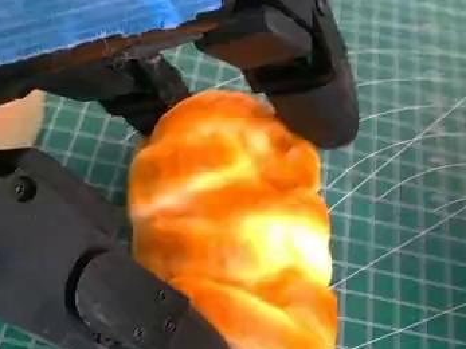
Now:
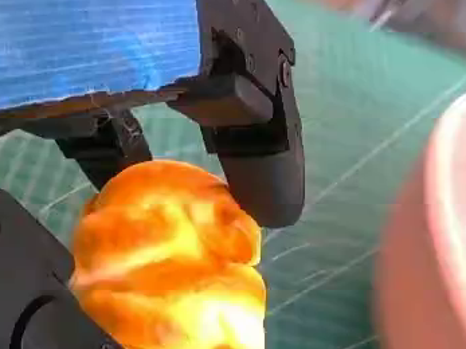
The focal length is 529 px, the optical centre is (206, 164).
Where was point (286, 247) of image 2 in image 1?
[406, 175]
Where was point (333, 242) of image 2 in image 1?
out of view
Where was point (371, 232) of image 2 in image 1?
out of view
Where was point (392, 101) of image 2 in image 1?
out of view
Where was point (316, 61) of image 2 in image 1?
out of view
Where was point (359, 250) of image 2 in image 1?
out of view
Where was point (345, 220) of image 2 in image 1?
out of view
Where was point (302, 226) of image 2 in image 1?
[430, 148]
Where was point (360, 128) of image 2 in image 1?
out of view
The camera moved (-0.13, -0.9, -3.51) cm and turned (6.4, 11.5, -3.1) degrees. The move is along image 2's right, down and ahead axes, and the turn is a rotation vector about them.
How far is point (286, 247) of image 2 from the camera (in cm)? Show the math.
Same point in image 1: (406, 175)
Lens distortion: small
Without the rotation = (406, 175) rotated by (-6.4, -11.5, 3.1) degrees = (291, 240)
Parallax in y = 240 - 247 = -7 px, too small to triangulate
Estimated depth ≈ 25.7 cm
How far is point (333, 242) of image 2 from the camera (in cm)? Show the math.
Same point in image 1: out of view, so can't triangulate
Estimated depth ≈ 26.8 cm
